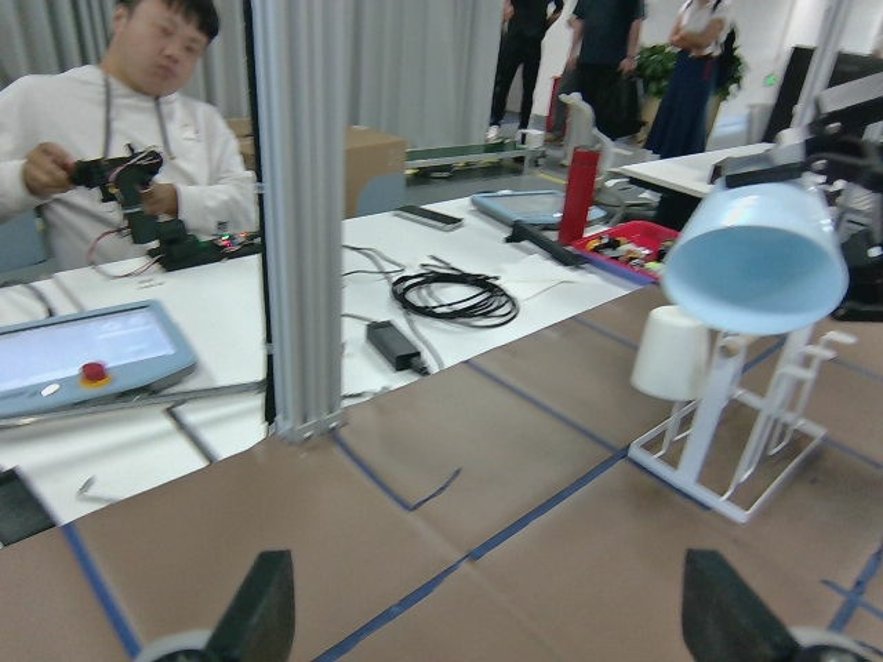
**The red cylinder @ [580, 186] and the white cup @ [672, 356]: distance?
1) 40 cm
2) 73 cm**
2) 73 cm

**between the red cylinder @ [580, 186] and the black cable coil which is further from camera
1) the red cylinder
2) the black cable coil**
1) the red cylinder

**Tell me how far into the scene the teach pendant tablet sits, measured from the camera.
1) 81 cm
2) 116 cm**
1) 81 cm

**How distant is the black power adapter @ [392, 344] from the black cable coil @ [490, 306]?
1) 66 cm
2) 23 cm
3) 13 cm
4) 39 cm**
2) 23 cm

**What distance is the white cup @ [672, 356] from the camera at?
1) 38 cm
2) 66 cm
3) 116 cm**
2) 66 cm

